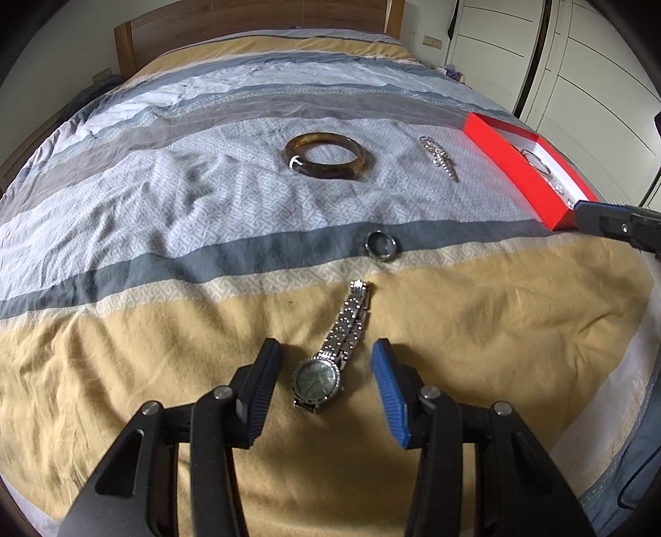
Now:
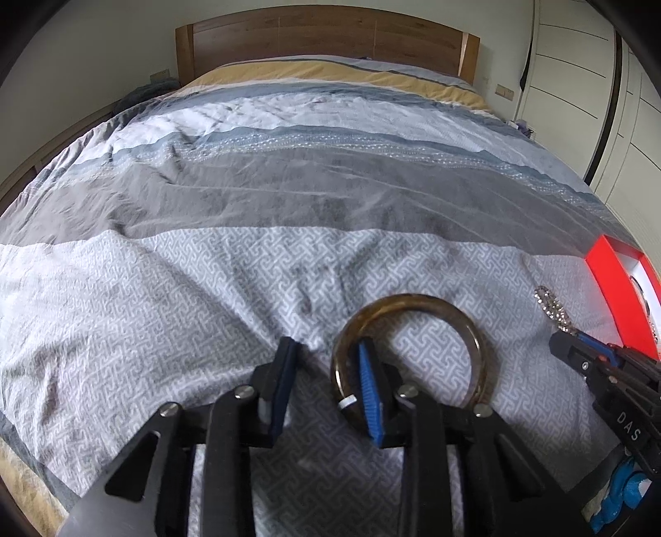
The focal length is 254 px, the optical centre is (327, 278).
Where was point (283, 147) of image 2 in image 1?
[238, 98]
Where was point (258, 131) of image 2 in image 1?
[216, 94]
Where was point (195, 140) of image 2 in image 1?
[168, 108]
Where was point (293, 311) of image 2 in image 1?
[260, 147]
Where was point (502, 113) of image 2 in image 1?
[431, 61]
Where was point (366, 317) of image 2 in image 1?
[294, 142]
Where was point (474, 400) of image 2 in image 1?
[355, 164]
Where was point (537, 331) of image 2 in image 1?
[402, 150]
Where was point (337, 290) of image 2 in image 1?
[280, 138]
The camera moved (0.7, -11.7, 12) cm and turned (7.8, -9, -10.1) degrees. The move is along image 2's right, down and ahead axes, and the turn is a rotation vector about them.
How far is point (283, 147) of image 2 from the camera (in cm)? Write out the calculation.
Same point in image 1: (238, 98)
Lens distortion: too large to triangulate
Depth ≈ 25.2 cm
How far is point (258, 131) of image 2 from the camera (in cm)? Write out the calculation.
Same point in image 1: (216, 94)
Lens distortion: too large to triangulate
Depth ≈ 30.1 cm
